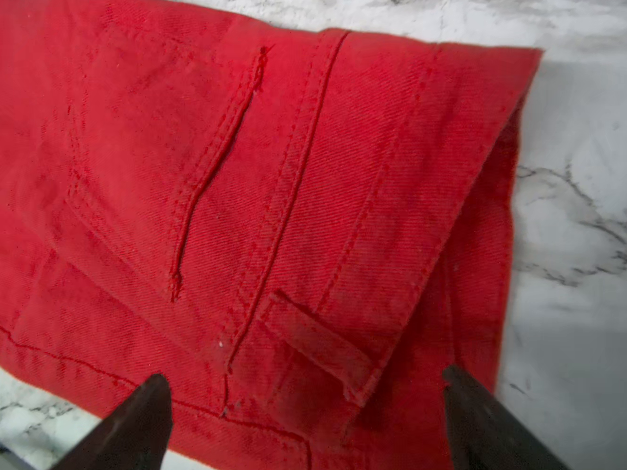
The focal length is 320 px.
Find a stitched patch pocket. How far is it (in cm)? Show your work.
Location: (167, 97)
Endpoints: (106, 245), (183, 44)
Size in pixels = √((183 − 106)² + (245 − 44)²) = 215 px
True size ≈ 11.3 cm
Distance = focal length × true size / size in pixels = 320 × 11.3 / 215 = 16.8 cm
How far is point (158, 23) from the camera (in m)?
0.18
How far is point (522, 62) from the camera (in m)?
0.11
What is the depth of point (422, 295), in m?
0.13
